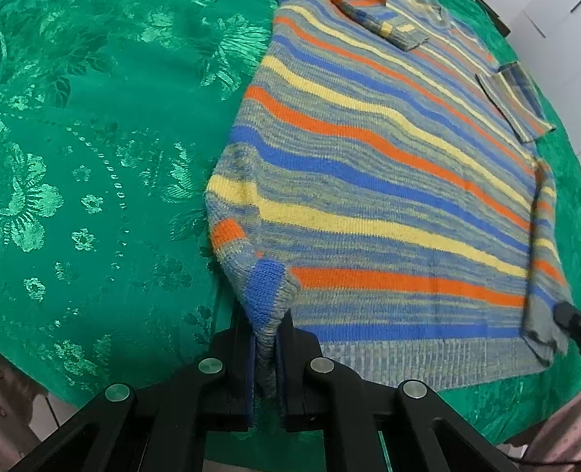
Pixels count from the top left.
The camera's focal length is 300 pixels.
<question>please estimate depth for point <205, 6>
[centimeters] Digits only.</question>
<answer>16.2</answer>
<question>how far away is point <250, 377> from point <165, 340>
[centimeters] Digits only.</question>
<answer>4.0</answer>
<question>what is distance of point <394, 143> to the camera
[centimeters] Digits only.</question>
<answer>16.9</answer>
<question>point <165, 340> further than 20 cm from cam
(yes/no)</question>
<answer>no</answer>
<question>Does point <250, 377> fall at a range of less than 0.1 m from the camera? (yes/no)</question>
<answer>yes</answer>
